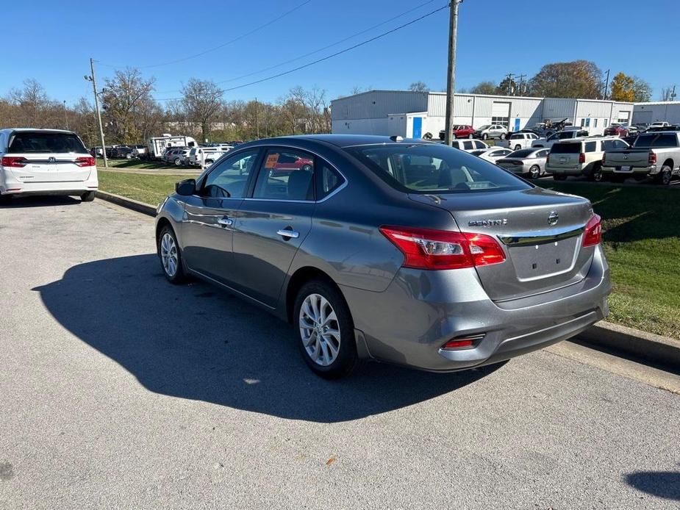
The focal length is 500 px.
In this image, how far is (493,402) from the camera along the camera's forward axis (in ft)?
10.8

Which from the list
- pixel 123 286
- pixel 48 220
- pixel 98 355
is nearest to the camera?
pixel 98 355

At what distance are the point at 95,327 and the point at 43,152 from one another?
8752 mm

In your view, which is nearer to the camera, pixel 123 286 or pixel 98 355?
pixel 98 355

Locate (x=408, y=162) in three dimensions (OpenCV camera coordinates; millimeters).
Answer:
(505, -682, 3686)

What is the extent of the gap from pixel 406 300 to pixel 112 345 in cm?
272

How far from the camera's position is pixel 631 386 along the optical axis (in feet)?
11.3

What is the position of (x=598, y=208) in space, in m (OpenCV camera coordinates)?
(6.34, -1.15, 12.26)

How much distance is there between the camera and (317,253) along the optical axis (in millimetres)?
3383

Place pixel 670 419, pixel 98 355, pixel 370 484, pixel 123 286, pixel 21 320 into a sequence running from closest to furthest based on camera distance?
pixel 370 484 → pixel 670 419 → pixel 98 355 → pixel 21 320 → pixel 123 286

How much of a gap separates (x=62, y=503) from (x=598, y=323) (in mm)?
3914

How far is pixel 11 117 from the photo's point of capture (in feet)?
223

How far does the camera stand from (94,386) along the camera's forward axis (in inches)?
139

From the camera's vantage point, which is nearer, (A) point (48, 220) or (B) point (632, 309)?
(B) point (632, 309)

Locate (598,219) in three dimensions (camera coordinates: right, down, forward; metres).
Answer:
(1.85, -0.25, 3.56)

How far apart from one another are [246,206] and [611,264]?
6.85 metres

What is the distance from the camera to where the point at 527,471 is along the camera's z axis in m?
2.59

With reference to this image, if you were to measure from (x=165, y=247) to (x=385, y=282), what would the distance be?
3.91m

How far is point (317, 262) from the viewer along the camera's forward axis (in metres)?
3.39

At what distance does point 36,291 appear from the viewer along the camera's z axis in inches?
224

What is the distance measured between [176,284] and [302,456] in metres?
3.67

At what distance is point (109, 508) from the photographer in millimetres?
2344

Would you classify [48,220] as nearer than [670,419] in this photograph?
No
